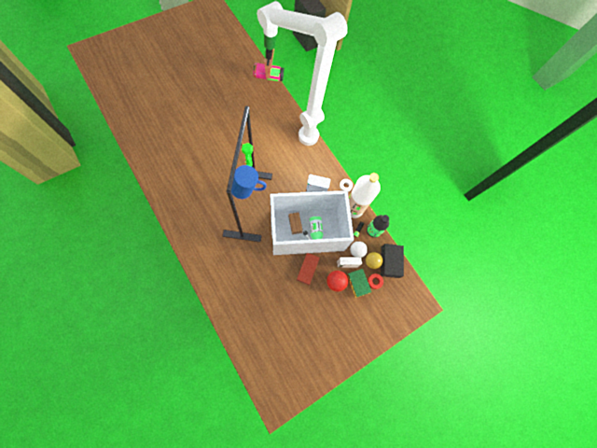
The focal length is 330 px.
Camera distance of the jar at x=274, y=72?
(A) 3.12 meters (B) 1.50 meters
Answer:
B
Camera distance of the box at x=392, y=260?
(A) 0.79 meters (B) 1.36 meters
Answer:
B
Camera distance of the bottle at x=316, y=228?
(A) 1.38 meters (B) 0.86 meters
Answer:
A
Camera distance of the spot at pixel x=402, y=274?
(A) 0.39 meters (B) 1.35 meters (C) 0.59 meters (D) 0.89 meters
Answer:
B
